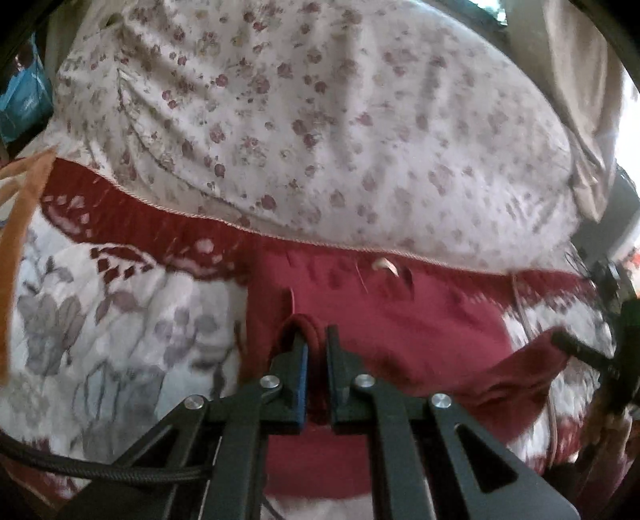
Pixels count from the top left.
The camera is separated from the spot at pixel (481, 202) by 0.431 metres.
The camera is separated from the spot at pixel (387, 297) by 0.334 metres.
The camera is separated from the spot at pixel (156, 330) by 0.211 metres.
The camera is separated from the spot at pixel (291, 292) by 0.253 metres.
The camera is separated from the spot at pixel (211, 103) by 0.318 metres.
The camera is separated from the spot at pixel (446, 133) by 0.375 metres.
